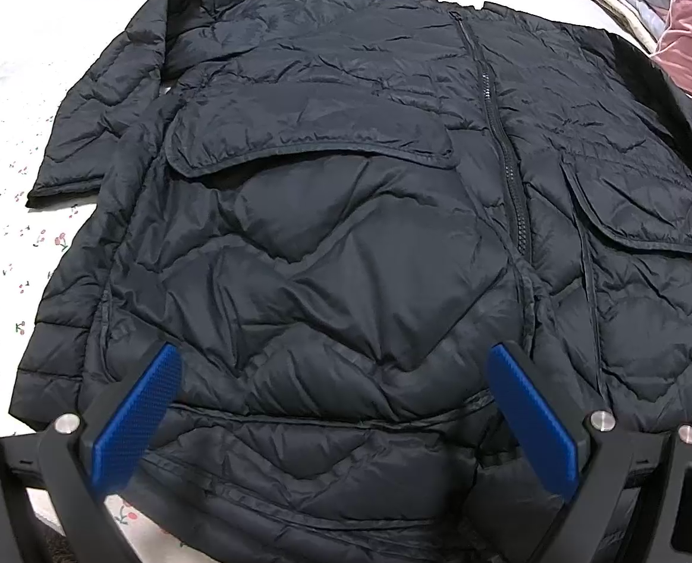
In three-dimensional space, how far apart are the spot at (204, 457) and the spot at (595, 175)?
Answer: The spot at (204, 457) and the spot at (595, 175) sit about 30 centimeters from each other.
What is the Euclidean distance between the spot at (245, 296) and the spot at (301, 409)?
Answer: The distance of the spot at (245, 296) from the spot at (301, 409) is about 6 centimeters.
The spot at (55, 94) and the spot at (204, 457): which one is nearer to the camera?
Answer: The nearer to the camera, of the spot at (55, 94) and the spot at (204, 457), is the spot at (204, 457).
